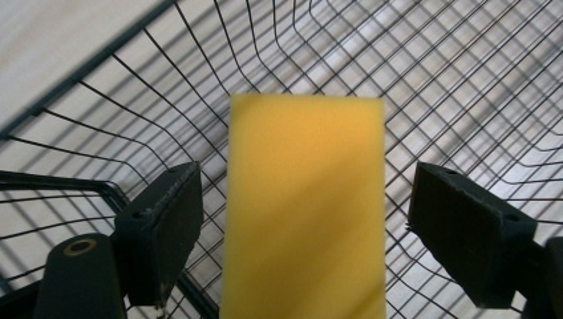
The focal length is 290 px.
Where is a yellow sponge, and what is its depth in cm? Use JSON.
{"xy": [303, 269], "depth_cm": 11.6}
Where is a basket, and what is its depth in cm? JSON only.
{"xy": [458, 59], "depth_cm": 16.5}
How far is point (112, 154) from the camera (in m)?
0.16
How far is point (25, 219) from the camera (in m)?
0.15
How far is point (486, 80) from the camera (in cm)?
16.4
